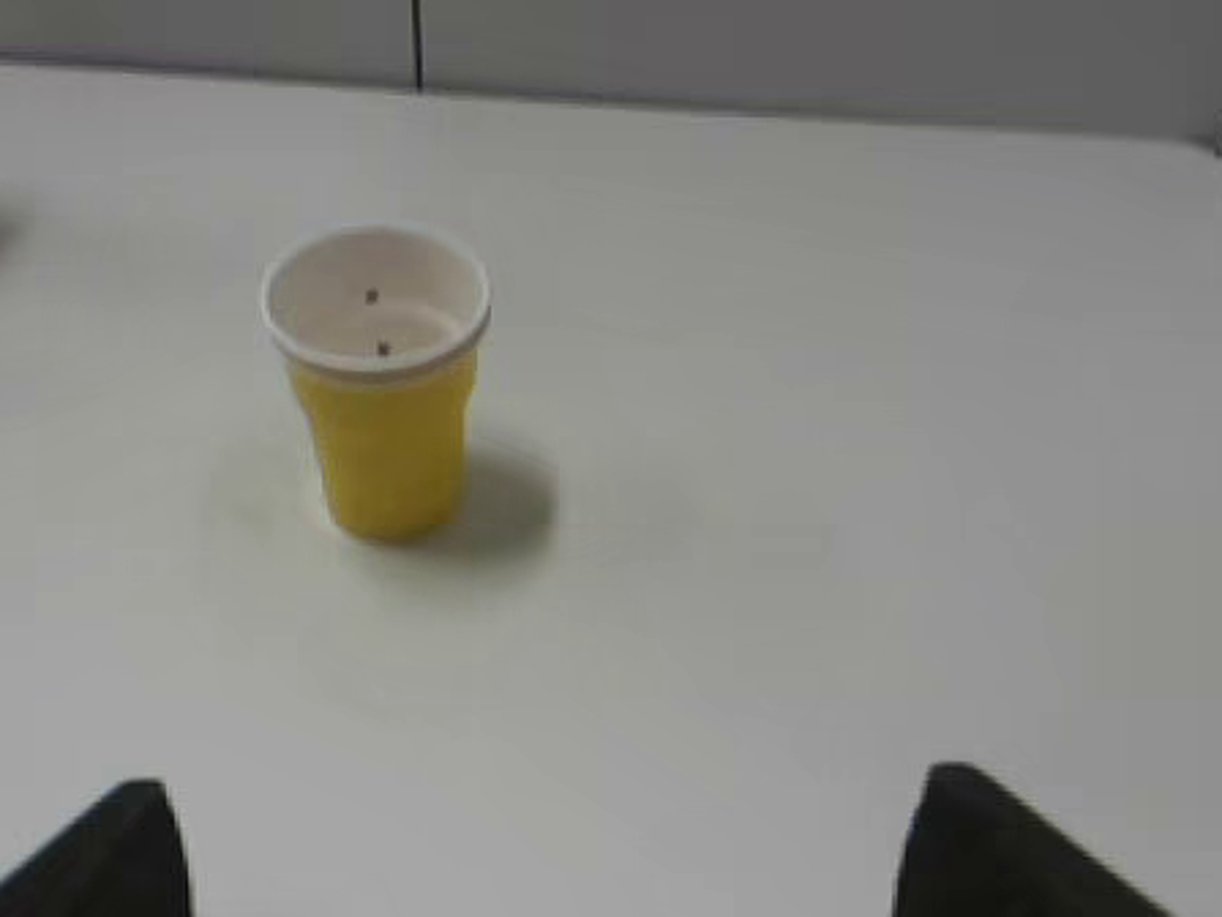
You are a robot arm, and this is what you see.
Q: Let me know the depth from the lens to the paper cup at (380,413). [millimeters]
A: Its depth is about 408 mm.
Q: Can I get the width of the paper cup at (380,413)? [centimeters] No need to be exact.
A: That'd be about 6 cm.
